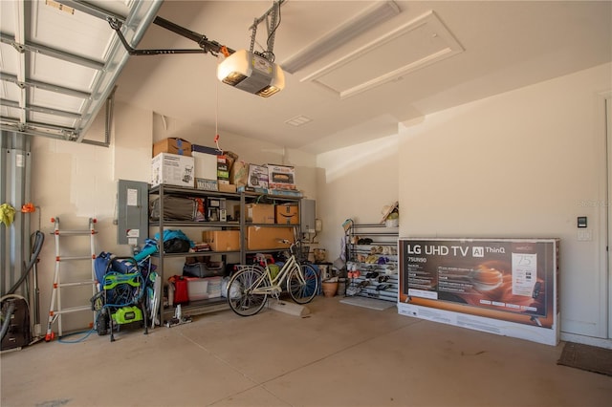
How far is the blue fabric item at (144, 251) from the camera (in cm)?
400.8
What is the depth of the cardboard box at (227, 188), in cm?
487.1
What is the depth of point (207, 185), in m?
4.594
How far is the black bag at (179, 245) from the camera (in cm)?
421.5
